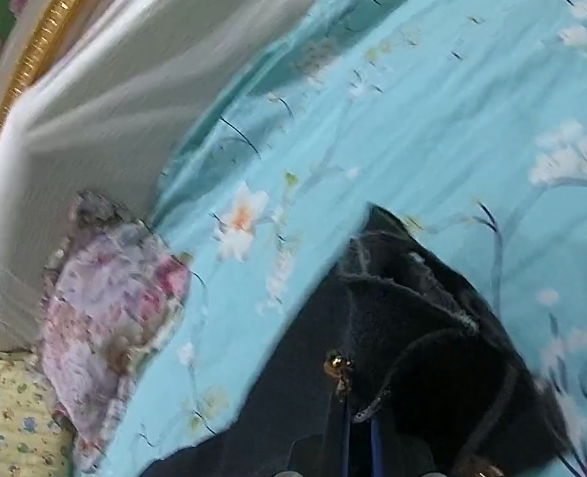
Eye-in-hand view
Work out how far the point at column 131, row 273 is from the camera's viewpoint.
586 mm
Guess how far the point at column 49, row 278 is from the lens.
658 mm
What is the direct line distance between the point at column 483, row 433 and the point at column 370, row 401?
41 mm
If you measured from the camera, how much farther would the point at column 91, row 118 be than the point at column 370, row 401?
455 mm
Please tell me whether the point at column 552, row 298 or the point at column 483, row 433 is farther from the camera.
the point at column 552, row 298
Estimate how far the point at column 91, row 118 lies from the point at column 552, row 298 in the physical scene.
631 mm
Say the depth of the point at column 566, row 24.
185 mm
What is the direct line distance between the point at column 566, row 24 and the point at column 49, row 278?
802 mm
